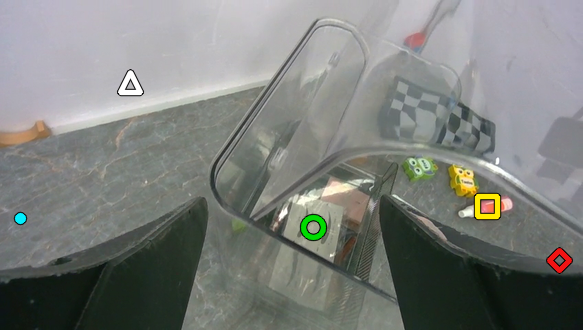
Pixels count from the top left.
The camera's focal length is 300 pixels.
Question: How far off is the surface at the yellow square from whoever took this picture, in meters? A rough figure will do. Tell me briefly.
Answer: Somewhere near 0.60 m.

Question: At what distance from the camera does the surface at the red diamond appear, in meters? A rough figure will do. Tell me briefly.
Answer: Close to 0.60 m.

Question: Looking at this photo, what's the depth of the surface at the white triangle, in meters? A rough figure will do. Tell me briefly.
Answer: 0.56 m, roughly.

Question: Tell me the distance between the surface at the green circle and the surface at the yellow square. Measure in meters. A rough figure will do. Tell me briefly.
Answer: Looks like 0.39 m.

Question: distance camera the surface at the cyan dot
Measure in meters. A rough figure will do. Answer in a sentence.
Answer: It's roughly 0.45 m from the lens.

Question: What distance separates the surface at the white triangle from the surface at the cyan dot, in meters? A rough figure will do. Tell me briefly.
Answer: ~0.28 m

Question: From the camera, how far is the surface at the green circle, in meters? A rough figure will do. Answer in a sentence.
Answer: It's roughly 0.44 m from the lens.

